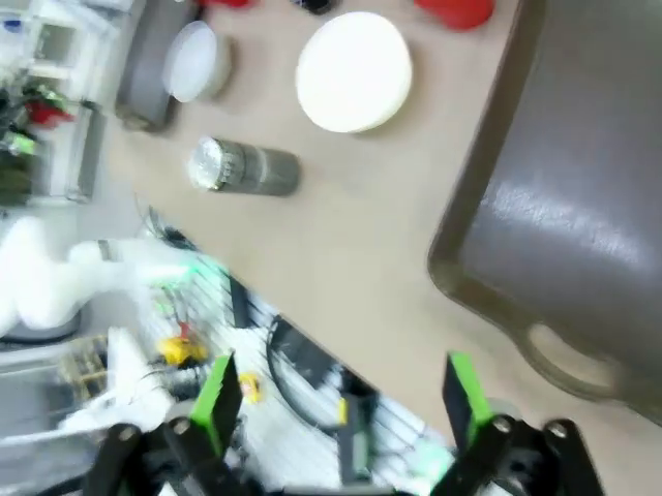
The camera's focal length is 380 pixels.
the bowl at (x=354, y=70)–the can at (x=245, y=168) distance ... 138mm
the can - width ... 49mm
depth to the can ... 343mm
